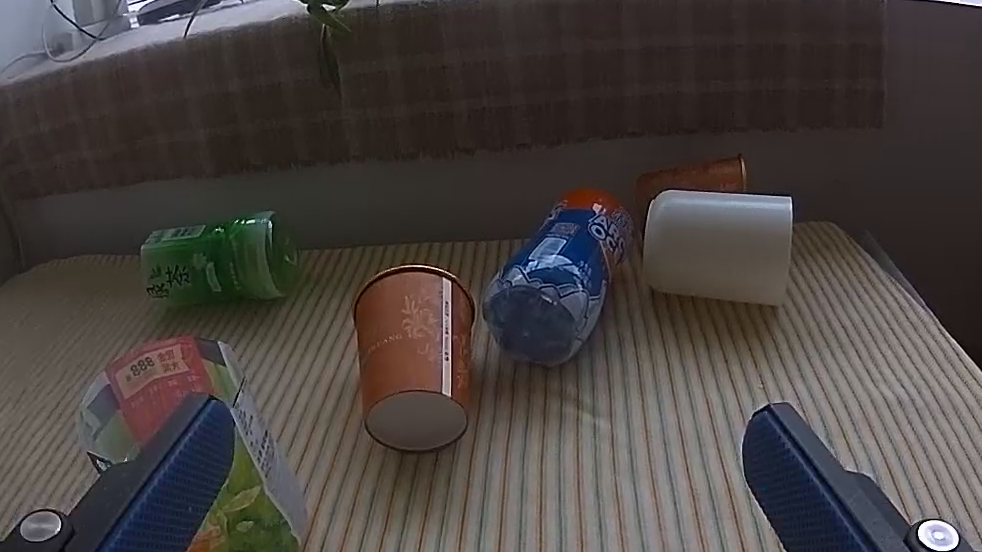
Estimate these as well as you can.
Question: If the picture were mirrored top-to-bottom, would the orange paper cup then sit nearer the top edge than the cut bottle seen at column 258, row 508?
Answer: no

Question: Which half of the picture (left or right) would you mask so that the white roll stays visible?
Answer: left

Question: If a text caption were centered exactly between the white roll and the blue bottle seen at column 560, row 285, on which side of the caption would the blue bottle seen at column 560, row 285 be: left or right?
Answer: left

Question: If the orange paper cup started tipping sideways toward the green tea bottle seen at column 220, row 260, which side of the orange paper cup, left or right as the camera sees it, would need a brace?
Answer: left

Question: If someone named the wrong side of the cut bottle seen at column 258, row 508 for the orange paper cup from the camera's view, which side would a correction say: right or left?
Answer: right

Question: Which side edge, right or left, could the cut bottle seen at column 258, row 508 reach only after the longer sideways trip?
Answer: right

